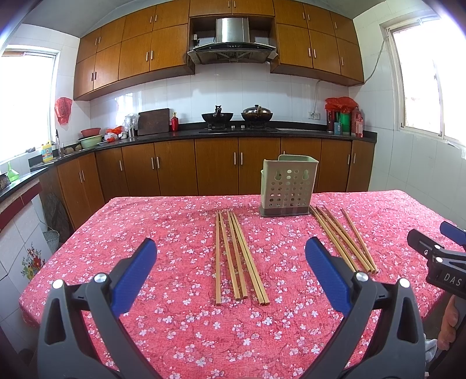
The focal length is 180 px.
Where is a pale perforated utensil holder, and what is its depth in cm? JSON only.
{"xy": [288, 178], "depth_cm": 40.4}
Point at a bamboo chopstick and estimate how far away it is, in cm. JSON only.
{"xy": [230, 223], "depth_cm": 40.9}
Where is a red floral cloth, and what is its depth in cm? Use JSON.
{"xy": [186, 336], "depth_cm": 16.1}
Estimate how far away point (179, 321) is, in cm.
18.2
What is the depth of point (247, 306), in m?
0.209
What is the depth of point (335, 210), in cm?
45.7
